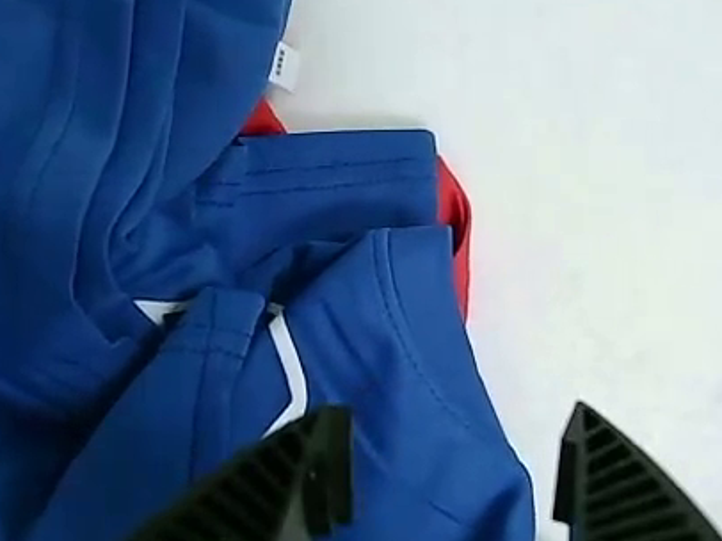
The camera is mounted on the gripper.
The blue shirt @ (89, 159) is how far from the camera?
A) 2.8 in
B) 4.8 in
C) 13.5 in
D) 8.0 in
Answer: D) 8.0 in
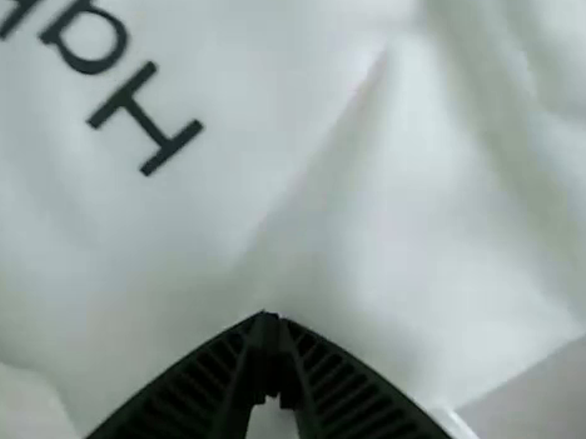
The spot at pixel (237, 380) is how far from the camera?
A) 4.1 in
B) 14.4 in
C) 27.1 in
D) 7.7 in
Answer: A) 4.1 in
